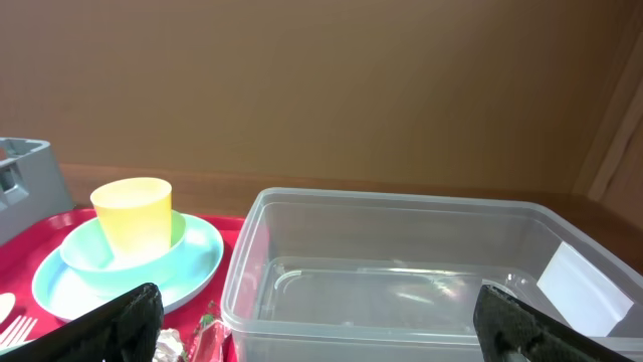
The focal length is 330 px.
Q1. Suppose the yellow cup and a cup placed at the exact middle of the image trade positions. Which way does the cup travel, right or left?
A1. left

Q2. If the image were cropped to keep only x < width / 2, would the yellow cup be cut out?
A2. no

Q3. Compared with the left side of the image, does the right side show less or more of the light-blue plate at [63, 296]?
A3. less

